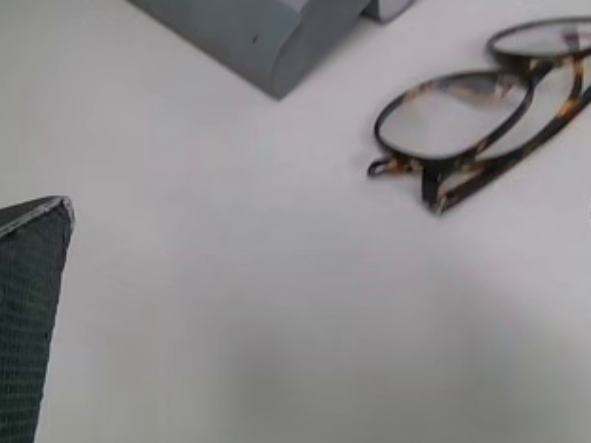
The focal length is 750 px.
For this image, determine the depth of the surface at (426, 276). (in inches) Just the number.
8.6
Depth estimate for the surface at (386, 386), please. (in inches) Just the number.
7.5
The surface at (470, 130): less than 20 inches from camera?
yes
